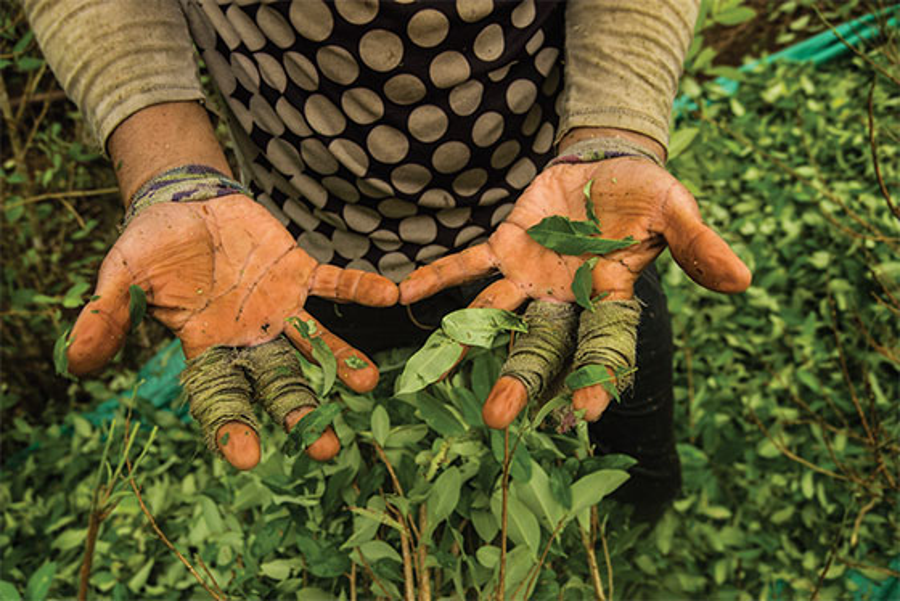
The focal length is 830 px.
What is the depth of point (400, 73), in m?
0.45
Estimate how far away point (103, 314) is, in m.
0.40
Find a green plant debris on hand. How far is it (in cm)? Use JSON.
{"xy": [454, 344], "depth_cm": 40.5}
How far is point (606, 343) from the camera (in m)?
0.40
